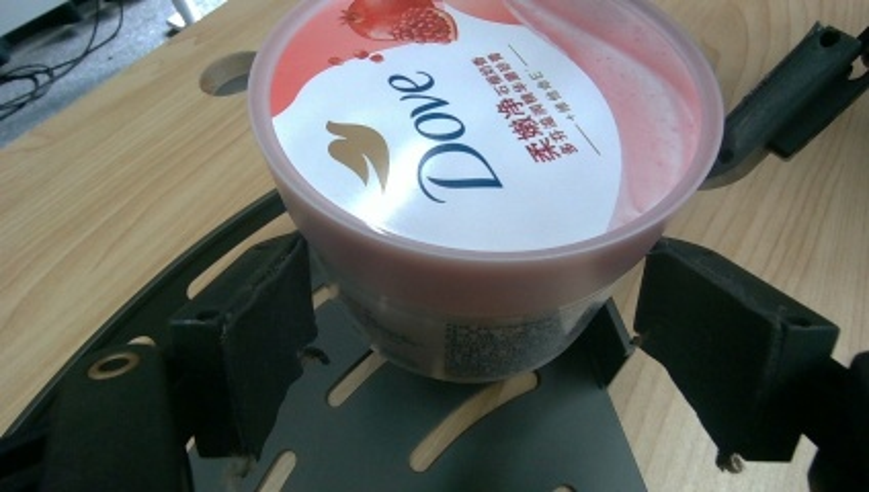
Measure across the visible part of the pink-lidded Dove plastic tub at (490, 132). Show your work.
Physical size ≈ 6.7 cm
Opposite edges: (279, 190), (695, 190)
Size in the image = 695 − 279 = 416 px
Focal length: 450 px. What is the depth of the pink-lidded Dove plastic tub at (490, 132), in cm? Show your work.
Distance from the camera = focal length × physical size ÷ size in the image = 450 × 6.7 ÷ 416 = 7.2 cm
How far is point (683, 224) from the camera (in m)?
0.201
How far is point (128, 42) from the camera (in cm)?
185.8
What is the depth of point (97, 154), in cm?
27.2
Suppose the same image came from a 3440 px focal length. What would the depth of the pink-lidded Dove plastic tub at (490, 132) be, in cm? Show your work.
Distance from the camera = focal length × physical size ÷ size in the image = 3440 × 6.7 ÷ 416 = 55.4 cm
